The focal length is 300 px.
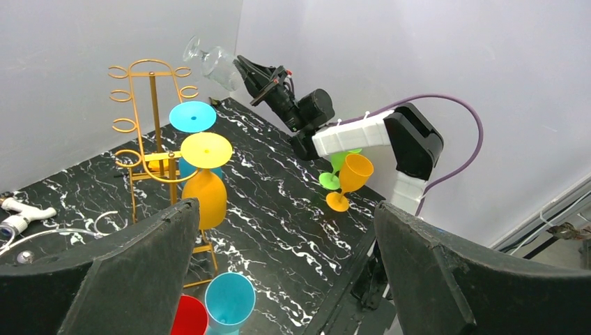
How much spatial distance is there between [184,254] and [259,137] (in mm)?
941

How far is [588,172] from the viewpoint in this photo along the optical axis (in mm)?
657

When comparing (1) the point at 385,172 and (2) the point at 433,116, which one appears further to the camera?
(1) the point at 385,172

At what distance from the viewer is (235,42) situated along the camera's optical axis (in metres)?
1.051

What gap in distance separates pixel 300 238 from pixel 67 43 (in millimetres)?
684

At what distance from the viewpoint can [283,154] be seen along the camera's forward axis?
3.367 ft

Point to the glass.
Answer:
(212, 62)

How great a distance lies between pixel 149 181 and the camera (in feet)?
2.642

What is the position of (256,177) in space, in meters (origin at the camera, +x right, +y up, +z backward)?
(-0.101, -0.022, -0.918)

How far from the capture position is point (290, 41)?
92.6 cm

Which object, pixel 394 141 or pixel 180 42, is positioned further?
pixel 180 42

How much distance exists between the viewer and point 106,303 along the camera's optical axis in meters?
0.074

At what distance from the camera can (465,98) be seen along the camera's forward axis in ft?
2.382

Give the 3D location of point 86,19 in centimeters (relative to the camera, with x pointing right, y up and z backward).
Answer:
(-42.2, 31.2, -61.8)

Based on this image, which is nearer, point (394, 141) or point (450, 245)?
point (450, 245)

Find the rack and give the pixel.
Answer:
(152, 98)

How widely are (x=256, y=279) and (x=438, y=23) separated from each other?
0.721 metres

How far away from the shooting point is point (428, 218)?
950 millimetres

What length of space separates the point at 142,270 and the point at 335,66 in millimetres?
874
